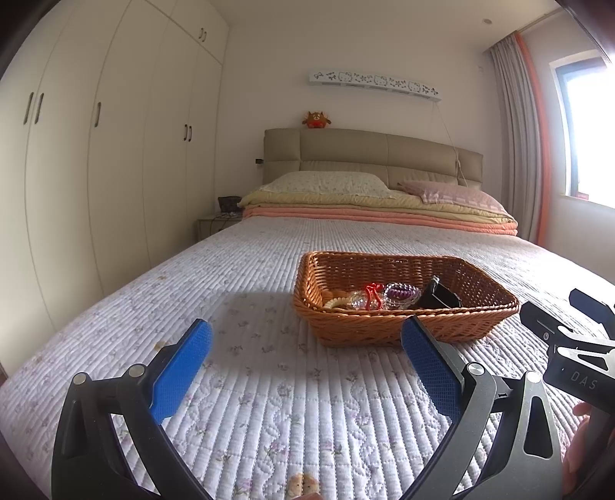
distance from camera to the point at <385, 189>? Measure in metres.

1.195 m from the camera.

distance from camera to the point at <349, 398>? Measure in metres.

0.176 m from the camera.

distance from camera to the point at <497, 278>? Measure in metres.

0.434 m from the camera.

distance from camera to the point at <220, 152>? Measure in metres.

1.863 m from the camera.

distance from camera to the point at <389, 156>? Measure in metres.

1.604 m from the camera.

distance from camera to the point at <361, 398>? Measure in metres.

0.175 m from the camera.

